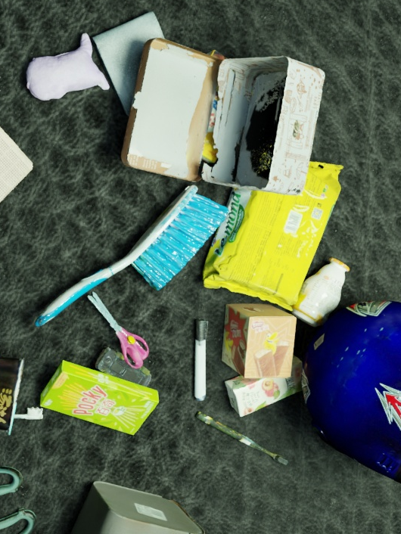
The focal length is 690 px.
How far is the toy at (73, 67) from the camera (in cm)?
95.3
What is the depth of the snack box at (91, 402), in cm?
102.6
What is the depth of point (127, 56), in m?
0.98
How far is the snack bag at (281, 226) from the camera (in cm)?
105.6
